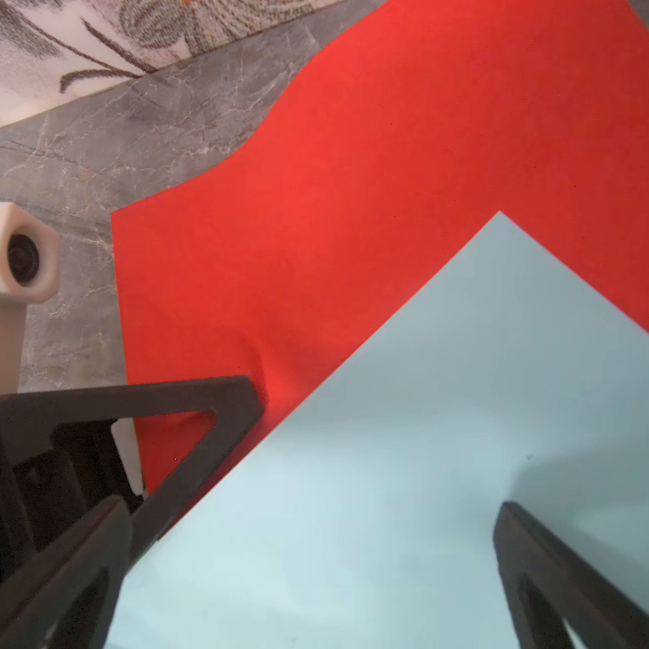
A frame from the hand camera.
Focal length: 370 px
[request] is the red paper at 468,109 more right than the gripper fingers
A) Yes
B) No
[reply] A
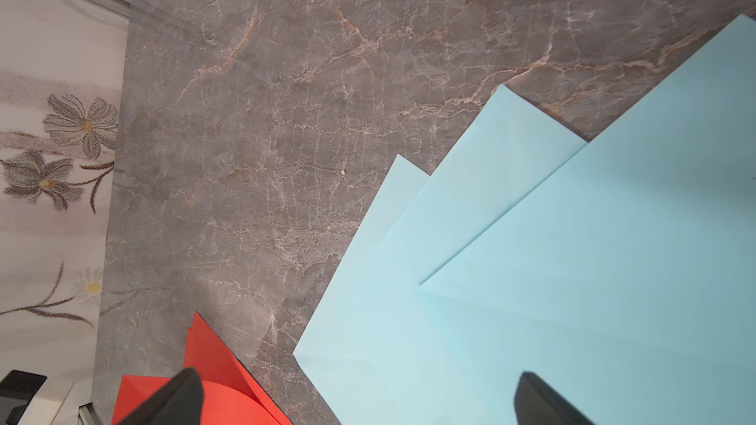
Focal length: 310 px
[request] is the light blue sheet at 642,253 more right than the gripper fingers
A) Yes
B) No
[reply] A
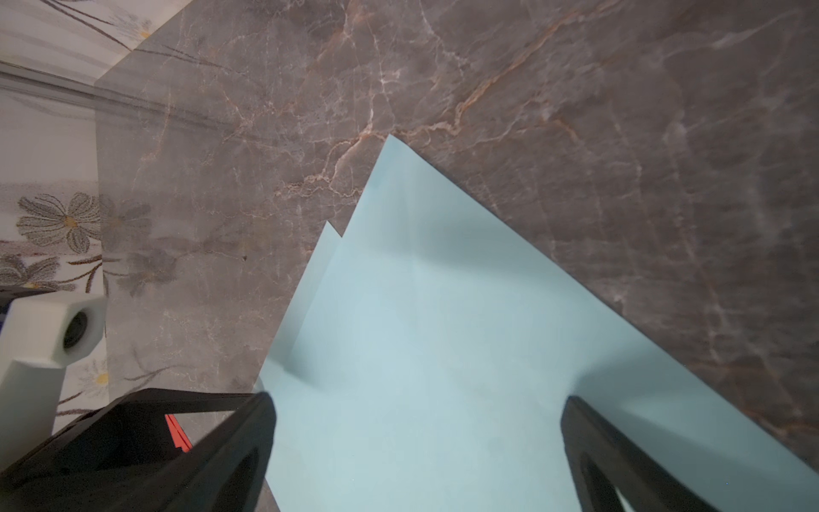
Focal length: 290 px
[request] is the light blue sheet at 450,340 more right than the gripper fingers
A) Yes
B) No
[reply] A
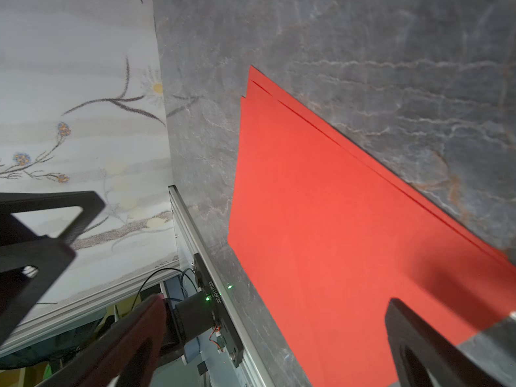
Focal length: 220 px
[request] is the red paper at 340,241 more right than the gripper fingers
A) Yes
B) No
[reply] A
